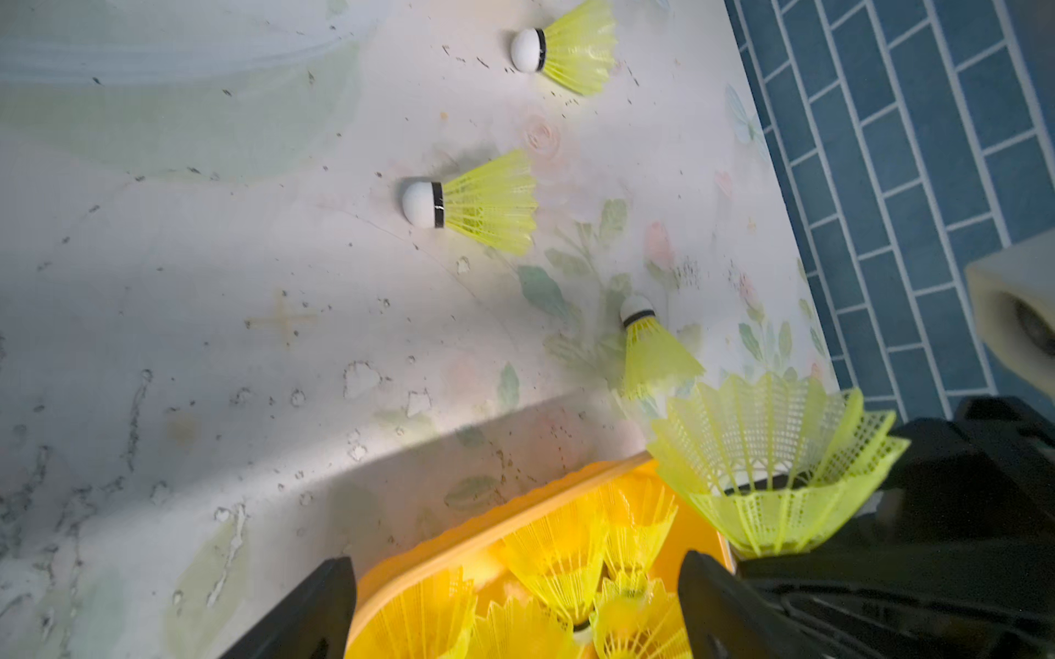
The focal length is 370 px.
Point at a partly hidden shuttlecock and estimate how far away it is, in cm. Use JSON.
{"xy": [566, 51], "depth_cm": 29.6}
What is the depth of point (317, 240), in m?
0.209
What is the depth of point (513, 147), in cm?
29.2
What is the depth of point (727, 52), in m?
0.525
